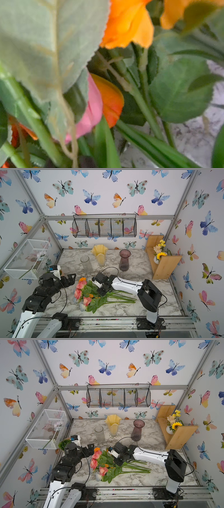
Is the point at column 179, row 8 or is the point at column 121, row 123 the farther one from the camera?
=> The point at column 121, row 123
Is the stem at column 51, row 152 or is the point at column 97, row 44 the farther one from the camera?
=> The stem at column 51, row 152
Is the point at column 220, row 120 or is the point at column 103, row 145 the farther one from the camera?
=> The point at column 220, row 120
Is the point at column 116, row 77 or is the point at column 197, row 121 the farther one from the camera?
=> The point at column 197, row 121
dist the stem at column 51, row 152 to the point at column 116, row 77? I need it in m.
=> ~0.057 m
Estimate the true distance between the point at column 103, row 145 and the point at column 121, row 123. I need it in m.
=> ~0.037 m
